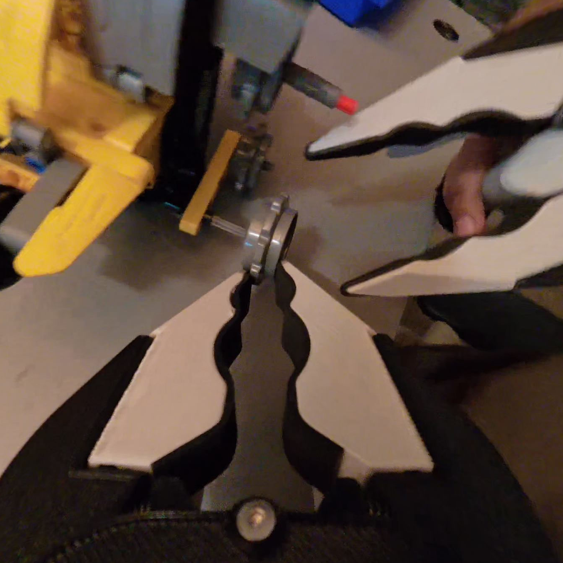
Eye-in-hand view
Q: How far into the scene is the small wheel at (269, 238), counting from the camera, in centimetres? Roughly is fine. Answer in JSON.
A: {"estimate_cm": 13}
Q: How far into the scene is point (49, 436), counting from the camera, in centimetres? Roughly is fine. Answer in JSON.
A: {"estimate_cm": 6}
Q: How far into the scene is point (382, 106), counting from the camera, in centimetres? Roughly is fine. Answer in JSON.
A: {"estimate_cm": 14}
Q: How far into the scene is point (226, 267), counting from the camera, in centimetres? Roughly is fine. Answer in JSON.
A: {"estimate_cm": 18}
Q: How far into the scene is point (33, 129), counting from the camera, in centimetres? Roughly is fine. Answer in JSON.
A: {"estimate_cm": 9}
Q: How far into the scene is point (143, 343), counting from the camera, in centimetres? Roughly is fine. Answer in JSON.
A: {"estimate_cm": 9}
